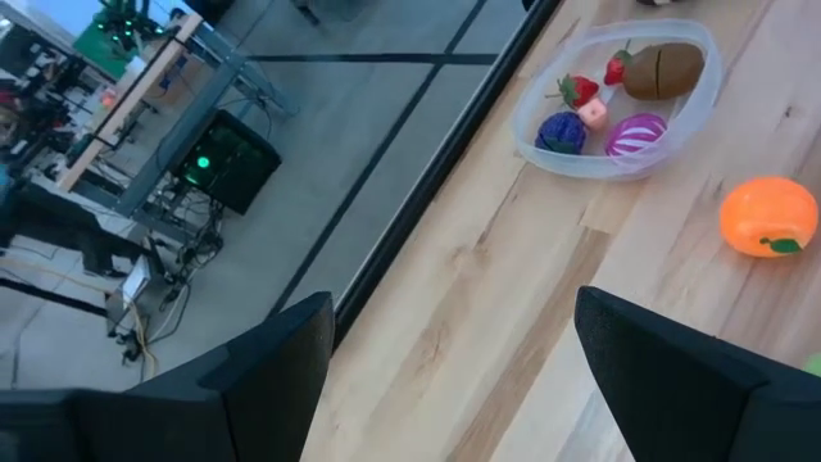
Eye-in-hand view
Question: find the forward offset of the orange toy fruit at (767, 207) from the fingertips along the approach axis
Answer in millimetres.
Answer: ~169 mm

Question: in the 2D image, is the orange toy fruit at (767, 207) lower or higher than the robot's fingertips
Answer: higher

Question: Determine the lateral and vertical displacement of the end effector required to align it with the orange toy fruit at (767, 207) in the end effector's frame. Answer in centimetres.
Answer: right: 22 cm; down: 2 cm

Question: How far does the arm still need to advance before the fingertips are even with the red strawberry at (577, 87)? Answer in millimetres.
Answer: ~372 mm

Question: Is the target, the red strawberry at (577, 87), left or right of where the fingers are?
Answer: right

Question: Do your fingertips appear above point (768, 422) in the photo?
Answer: yes

